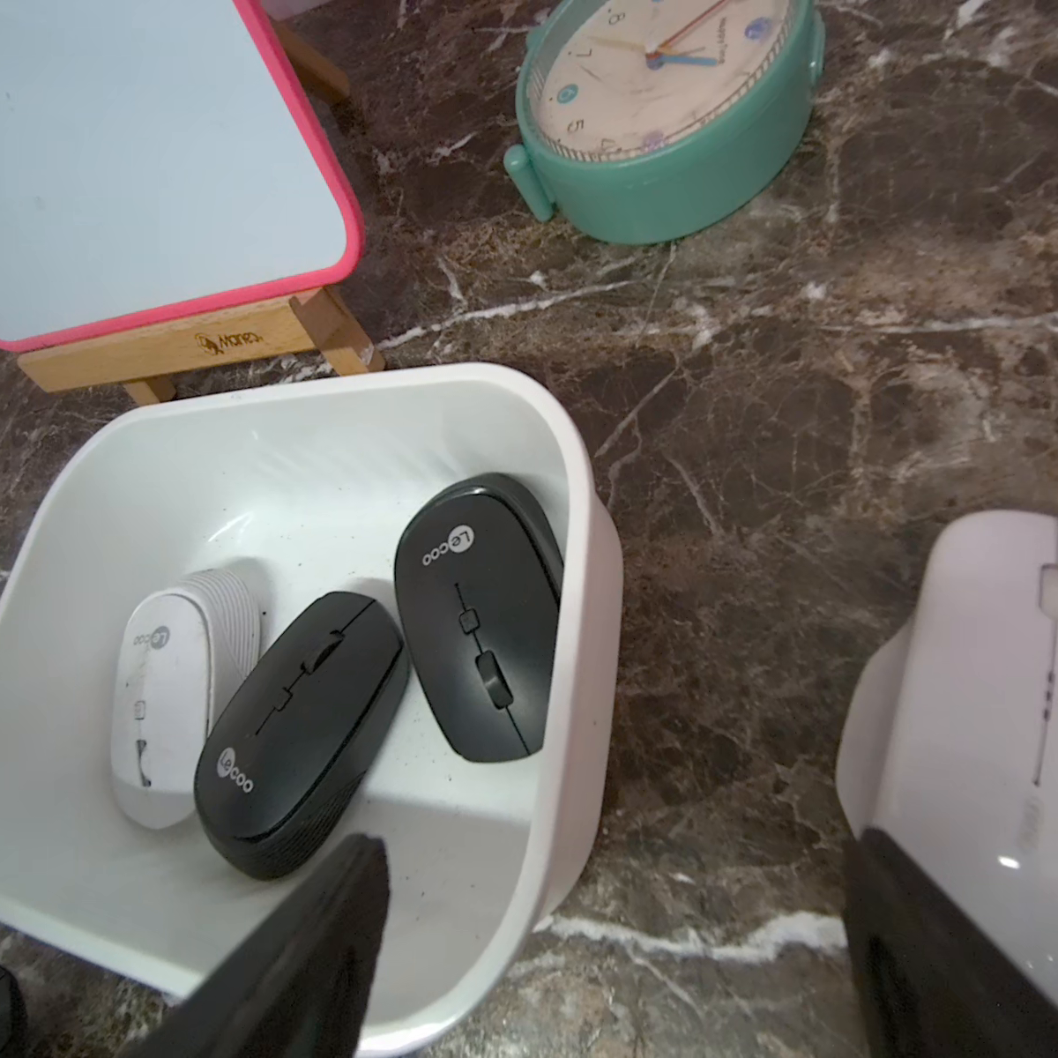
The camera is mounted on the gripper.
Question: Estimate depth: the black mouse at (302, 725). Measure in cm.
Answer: 20.6

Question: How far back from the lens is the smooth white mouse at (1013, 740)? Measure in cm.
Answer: 13.4

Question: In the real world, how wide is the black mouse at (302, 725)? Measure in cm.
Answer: 5.6

